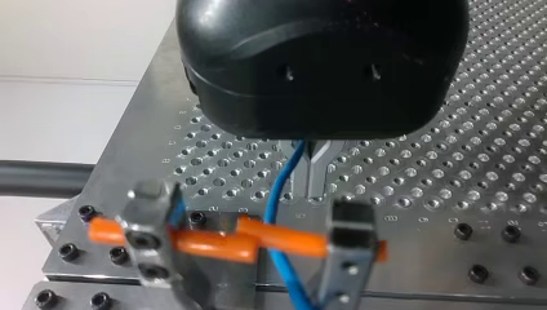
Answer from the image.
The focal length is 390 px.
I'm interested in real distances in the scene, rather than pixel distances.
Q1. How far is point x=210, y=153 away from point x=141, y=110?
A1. 8.2 cm

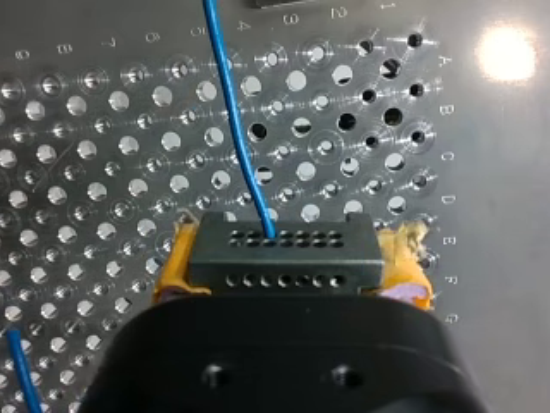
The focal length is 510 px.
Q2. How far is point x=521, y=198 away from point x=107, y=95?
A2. 19.2 cm

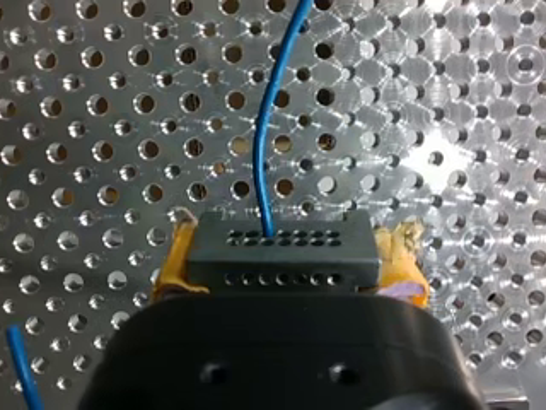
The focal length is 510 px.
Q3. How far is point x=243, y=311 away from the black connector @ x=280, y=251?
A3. 3.0 cm

